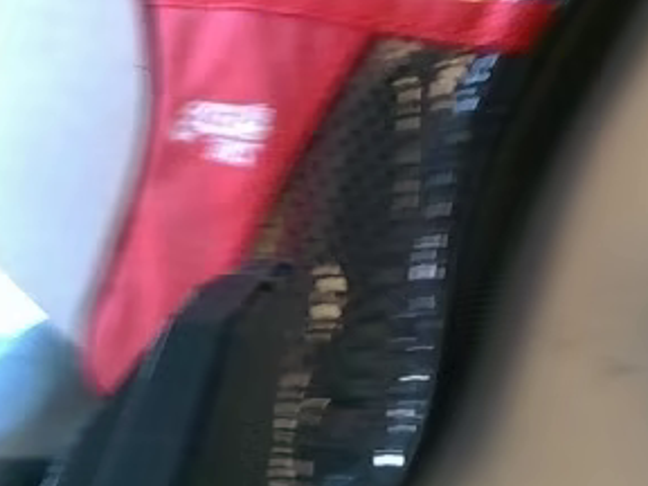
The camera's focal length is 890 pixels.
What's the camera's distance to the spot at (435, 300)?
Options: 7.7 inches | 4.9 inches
7.7 inches
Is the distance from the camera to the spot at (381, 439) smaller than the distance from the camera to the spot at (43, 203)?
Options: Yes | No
Yes
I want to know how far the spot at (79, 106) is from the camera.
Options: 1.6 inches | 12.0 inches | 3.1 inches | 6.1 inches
12.0 inches
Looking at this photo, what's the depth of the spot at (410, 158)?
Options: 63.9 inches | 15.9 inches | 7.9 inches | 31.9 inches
7.9 inches
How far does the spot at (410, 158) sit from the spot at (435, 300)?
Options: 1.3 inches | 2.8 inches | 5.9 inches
1.3 inches
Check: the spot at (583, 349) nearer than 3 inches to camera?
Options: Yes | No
No
